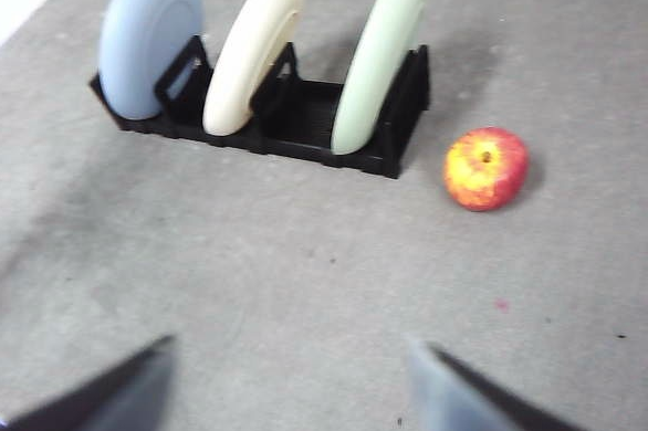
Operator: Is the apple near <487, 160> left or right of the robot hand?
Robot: right
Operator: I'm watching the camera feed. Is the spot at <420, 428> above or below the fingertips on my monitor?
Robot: below
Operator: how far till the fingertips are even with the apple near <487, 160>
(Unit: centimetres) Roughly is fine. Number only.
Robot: 32
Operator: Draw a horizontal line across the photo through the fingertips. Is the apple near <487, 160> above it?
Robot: yes
